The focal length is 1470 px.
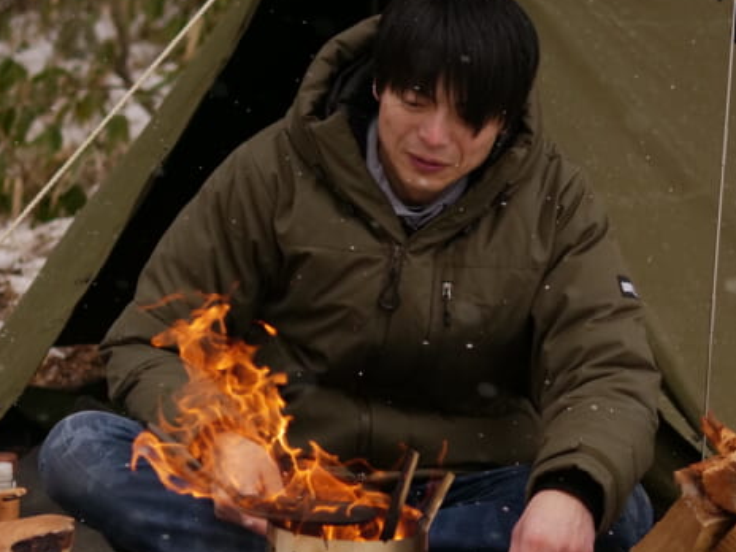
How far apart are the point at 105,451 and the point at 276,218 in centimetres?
58

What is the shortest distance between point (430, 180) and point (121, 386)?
71 centimetres

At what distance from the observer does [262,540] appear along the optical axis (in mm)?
2831

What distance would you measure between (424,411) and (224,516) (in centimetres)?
58

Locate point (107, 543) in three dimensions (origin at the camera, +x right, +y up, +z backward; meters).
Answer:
(-0.59, -0.60, -3.31)

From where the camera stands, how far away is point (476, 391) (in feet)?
9.93

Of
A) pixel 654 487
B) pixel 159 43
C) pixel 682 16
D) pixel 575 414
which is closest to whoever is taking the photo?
pixel 575 414

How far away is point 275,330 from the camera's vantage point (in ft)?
9.93

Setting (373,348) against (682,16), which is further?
(682,16)

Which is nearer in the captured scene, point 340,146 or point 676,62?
point 340,146

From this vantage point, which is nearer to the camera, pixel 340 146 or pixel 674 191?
pixel 340 146

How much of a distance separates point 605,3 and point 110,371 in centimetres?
174

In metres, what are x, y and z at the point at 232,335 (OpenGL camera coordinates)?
(-0.28, -0.12, -3.05)

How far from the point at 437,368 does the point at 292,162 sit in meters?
0.50

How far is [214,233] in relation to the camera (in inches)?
116

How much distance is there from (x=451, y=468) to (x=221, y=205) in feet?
2.34

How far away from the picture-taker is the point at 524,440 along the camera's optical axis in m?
3.07

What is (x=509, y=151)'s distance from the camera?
112 inches

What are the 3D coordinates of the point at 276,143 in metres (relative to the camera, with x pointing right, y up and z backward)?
(-0.18, 0.27, -2.98)

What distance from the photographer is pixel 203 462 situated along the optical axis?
2.62 meters

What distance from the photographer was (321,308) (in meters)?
2.93

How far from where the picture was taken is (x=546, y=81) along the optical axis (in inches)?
144

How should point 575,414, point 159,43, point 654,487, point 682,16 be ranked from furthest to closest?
point 159,43 → point 682,16 → point 654,487 → point 575,414
